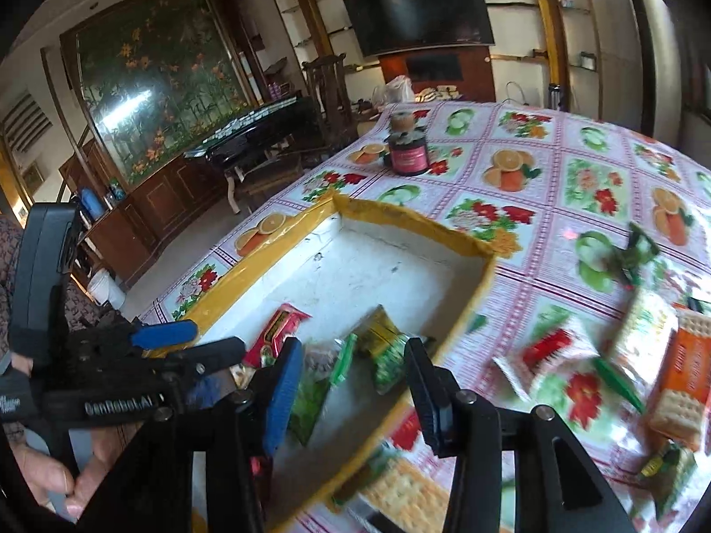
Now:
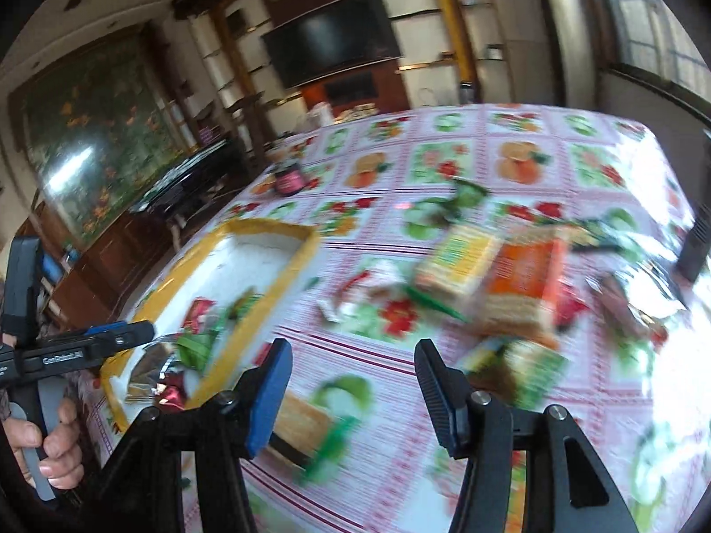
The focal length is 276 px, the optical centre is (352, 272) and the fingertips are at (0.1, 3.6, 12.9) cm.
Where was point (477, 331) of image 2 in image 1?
[645, 423]
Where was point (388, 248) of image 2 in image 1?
[564, 293]
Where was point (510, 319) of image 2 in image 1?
[679, 421]
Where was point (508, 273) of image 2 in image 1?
[681, 365]
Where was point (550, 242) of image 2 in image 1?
out of view
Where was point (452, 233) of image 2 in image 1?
[638, 298]
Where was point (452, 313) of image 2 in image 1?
[636, 404]
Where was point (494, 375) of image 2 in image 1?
[659, 481]
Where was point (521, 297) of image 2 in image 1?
[690, 399]
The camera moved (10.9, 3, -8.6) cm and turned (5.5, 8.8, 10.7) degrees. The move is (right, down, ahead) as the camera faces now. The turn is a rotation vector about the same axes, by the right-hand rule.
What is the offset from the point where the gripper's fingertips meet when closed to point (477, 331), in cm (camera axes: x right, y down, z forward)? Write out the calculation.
Same point in image 1: (645, 423)
Lens distortion: too large to triangulate
Estimated depth: about 18.6 cm
Right of the camera: about 9.2 cm
Down from the camera: about 4.4 cm
Offset = (right, down, depth) - fingertips = (9.2, 4.4, 18.6) - (0.1, 3.6, 12.9) = (9.1, 0.8, 5.7) cm
Would the fingertips close on that exact spot? no
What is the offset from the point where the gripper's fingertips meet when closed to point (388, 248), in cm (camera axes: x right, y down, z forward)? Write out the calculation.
Same point in image 1: (564, 293)
Lens distortion: too large to triangulate
Estimated depth: about 28.1 cm
Right of the camera = (x - centre x) * depth / focal length = (388 - 352) * 28.1 / 276 = 3.7 cm
Down from the camera = (y - centre y) * depth / focal length = (248 - 272) * 28.1 / 276 = -2.4 cm
Offset = (right, down, depth) - fingertips = (3.7, -2.4, 28.1) - (0.1, 3.6, 12.9) = (3.6, -6.0, 15.2) cm
Would the fingertips close on that exact spot? no
